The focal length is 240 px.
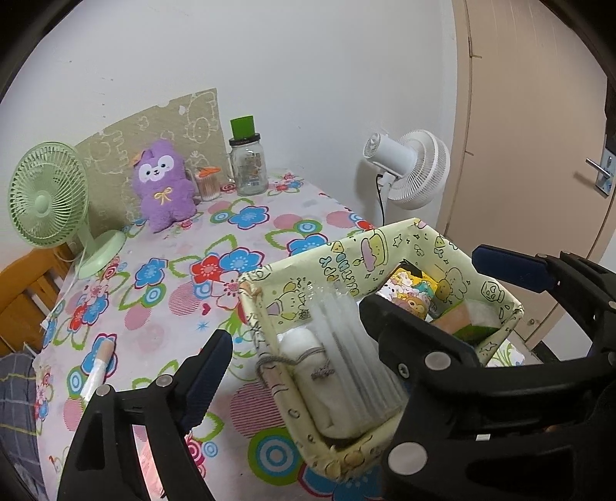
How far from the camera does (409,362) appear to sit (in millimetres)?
62

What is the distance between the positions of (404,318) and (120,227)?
0.73 metres

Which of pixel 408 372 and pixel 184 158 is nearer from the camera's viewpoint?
pixel 408 372

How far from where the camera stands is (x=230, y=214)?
47.6 cm

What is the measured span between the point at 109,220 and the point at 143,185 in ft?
0.67

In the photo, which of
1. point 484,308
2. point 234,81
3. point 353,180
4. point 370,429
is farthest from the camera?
point 353,180

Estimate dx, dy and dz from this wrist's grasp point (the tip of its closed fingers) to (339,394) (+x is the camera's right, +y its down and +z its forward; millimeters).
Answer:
(18, 43, 2)

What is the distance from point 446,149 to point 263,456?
844 mm

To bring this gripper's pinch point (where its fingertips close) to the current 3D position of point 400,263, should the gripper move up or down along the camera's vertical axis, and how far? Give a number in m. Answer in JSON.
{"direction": "up", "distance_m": 0.041}

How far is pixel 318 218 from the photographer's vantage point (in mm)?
437

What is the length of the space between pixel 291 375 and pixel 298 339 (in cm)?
3.1

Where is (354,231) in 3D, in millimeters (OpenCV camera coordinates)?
(76, -66, 398)

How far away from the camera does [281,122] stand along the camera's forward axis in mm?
591

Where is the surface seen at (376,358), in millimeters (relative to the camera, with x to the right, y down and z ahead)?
(43, 58, 144)

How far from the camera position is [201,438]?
16.8 centimetres

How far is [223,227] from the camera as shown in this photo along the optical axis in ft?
1.44

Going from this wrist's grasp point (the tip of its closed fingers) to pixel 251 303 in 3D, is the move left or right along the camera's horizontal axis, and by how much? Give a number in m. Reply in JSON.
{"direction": "left", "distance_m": 0.042}

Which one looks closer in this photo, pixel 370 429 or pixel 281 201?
pixel 370 429

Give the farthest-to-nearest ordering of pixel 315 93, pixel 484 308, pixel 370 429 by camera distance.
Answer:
1. pixel 315 93
2. pixel 484 308
3. pixel 370 429

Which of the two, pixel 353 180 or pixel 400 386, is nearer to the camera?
pixel 400 386

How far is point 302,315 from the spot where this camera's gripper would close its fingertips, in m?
0.10

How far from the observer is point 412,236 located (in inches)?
9.61

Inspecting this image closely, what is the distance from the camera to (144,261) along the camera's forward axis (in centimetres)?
38.2

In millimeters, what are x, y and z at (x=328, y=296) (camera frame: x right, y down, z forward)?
(13, 20, 173)

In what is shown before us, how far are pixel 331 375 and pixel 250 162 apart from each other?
1.596ft

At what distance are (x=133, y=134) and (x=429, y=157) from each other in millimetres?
835

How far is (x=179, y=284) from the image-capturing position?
0.33m
